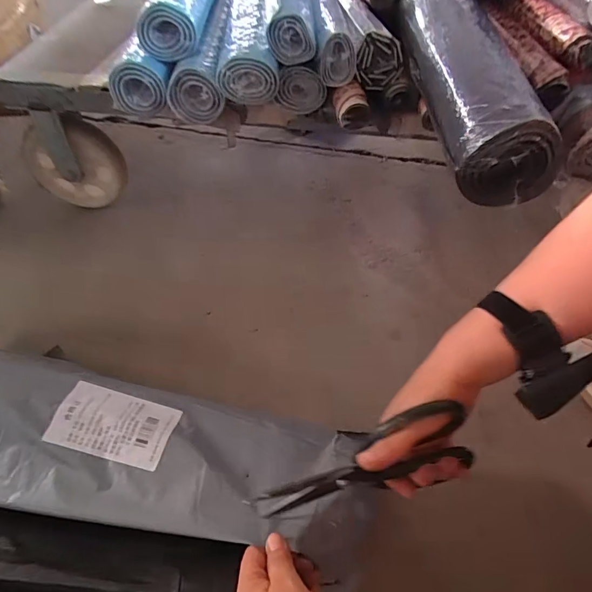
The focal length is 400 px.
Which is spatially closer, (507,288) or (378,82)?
(507,288)

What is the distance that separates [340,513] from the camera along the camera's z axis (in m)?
0.418

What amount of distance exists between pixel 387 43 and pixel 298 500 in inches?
24.12

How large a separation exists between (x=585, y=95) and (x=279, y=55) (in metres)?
0.429

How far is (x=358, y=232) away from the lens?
3.026 feet

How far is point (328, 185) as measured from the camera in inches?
40.44

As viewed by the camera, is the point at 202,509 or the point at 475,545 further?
the point at 475,545

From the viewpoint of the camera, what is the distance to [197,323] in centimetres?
73.4

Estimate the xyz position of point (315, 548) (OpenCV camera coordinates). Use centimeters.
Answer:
(1.9, 24.9, 39.8)

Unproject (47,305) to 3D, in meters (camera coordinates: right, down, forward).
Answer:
(-0.525, 0.020, 0.855)

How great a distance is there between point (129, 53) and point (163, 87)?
0.215 ft

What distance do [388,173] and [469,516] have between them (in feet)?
2.682

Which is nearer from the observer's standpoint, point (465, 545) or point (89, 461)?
point (89, 461)

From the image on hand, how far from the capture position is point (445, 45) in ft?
1.672

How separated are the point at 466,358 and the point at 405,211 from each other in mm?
690

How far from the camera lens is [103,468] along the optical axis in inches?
16.69

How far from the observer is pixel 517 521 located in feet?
1.844

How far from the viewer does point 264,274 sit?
791 millimetres

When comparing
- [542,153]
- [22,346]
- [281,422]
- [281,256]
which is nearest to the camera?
[542,153]

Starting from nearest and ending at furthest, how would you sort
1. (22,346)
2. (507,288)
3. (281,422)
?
(507,288) < (281,422) < (22,346)

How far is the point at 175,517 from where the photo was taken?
0.390 metres

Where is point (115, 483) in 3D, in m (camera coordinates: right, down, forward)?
(-0.185, 0.192, 0.415)

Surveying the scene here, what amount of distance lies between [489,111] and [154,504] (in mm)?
527
